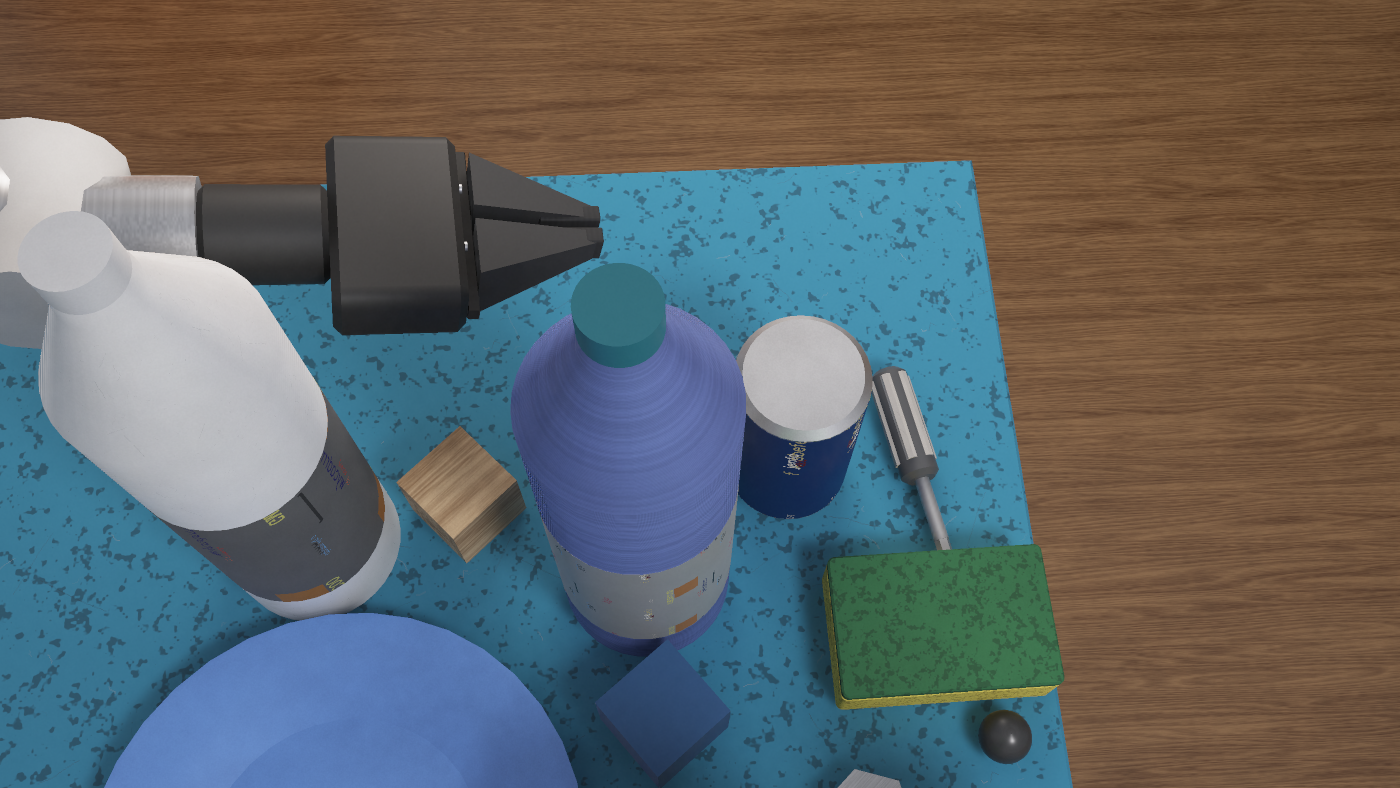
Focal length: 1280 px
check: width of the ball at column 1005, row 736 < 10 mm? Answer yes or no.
No
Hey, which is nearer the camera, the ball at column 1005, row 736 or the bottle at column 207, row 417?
The bottle
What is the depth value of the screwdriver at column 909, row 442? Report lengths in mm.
699 mm
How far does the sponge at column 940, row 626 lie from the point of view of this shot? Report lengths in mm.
647 mm
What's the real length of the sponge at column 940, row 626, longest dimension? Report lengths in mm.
114 mm
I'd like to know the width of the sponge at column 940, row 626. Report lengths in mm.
76 mm
